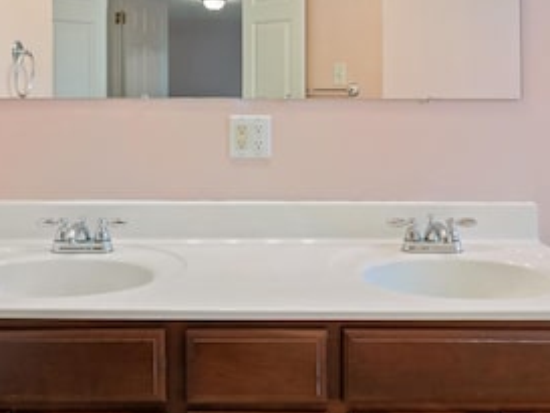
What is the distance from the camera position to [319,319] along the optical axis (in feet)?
4.16

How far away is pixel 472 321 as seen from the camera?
130 cm

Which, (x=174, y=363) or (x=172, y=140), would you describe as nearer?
(x=174, y=363)

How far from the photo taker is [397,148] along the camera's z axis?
73.0 inches

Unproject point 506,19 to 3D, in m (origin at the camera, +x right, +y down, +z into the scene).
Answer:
(0.60, -0.50, 1.83)

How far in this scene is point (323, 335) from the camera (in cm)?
127

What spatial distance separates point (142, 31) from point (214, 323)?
87 centimetres

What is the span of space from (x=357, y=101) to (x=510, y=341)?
76 cm

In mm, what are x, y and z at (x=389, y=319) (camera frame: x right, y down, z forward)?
(199, 198, 1278)

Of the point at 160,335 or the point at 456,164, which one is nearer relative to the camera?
the point at 160,335

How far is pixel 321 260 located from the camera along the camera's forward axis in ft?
5.30

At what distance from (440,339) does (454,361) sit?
1.8 inches

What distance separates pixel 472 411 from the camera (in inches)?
51.4

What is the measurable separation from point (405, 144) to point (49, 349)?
3.55 ft

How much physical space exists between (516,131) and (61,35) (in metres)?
1.24

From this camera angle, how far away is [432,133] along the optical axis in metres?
1.86

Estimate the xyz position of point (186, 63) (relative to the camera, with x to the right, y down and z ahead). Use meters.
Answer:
(-0.24, -0.38, 1.76)

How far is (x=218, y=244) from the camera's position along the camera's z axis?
5.75 ft

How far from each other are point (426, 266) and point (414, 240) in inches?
2.9

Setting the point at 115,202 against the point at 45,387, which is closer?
the point at 45,387

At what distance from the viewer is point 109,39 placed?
5.66 ft
